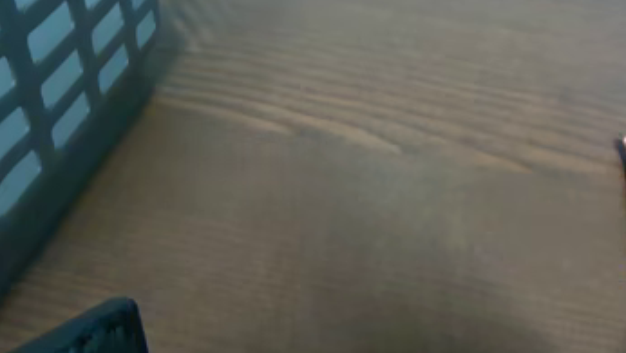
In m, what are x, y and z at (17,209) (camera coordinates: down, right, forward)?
(0.011, -0.110, 0.247)

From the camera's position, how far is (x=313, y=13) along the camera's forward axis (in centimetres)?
41.3

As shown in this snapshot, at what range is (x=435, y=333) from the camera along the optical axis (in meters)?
0.249

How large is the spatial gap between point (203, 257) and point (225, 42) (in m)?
0.164

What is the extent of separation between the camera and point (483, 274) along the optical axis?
0.875 ft

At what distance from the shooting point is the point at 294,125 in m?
0.337

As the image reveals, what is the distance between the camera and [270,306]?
0.860 feet

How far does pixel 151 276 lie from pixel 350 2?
24.3cm

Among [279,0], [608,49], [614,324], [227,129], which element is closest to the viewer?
[614,324]

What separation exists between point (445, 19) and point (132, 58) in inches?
8.49

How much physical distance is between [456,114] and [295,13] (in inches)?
5.68

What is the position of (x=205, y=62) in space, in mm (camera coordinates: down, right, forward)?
(-71, -65, 377)

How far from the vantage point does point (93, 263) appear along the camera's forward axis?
281 mm

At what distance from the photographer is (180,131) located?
1.101ft

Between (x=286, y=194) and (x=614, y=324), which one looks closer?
(x=614, y=324)

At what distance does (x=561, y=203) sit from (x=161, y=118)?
22.2cm

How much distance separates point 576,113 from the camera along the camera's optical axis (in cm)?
33.8

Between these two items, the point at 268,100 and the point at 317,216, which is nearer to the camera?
the point at 317,216

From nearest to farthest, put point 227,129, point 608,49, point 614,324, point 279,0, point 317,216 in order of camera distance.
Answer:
point 614,324, point 317,216, point 227,129, point 608,49, point 279,0

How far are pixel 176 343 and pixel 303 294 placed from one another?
0.174ft

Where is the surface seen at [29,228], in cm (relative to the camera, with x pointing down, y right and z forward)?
(2.0, -11.3, 26.6)

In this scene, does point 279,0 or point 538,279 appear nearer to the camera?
point 538,279

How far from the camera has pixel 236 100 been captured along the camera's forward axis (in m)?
0.352
